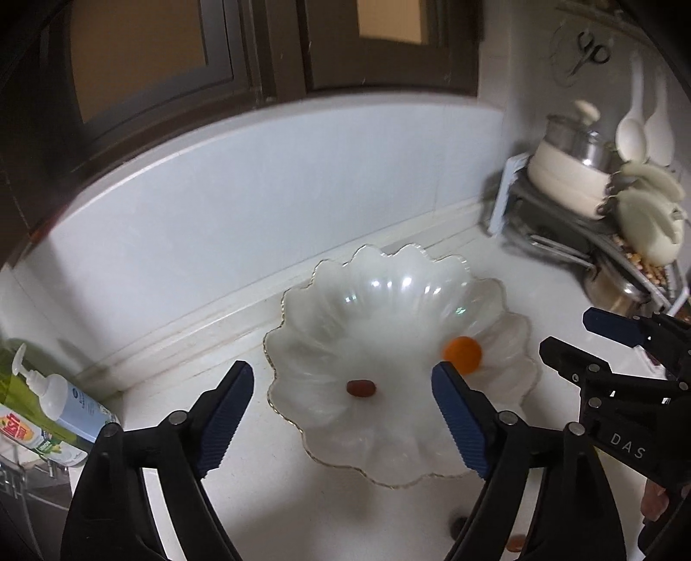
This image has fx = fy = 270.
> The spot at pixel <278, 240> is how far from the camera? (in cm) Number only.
30.6
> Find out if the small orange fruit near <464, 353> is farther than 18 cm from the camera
Yep.
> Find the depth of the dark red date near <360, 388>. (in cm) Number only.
26.5
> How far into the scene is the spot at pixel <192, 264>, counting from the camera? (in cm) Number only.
26.2
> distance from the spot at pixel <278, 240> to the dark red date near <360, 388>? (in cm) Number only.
19.3
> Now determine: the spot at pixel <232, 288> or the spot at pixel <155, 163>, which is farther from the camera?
spot at pixel <232, 288>
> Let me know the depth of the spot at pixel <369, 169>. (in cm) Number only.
30.5
